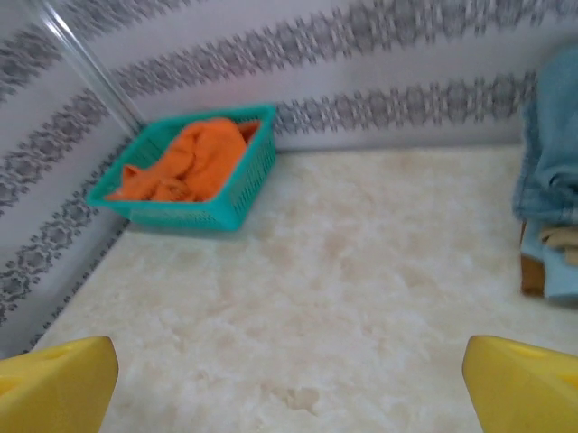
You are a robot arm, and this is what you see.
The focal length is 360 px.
The point at (232,390) lies at roughly 438 mm from the camera.
The depth at the point at (349,111) is 613 mm.
From the look of it, the point at (182,80) is 702 mm from the camera.
The point at (95,277) appears at a camera distance of 695 mm.
Measured from the camera, the point at (44,135) is 688 mm away.
Comparing how far the point at (139,31) and the point at (487,96) are from the camera, the nearer is the point at (487,96).
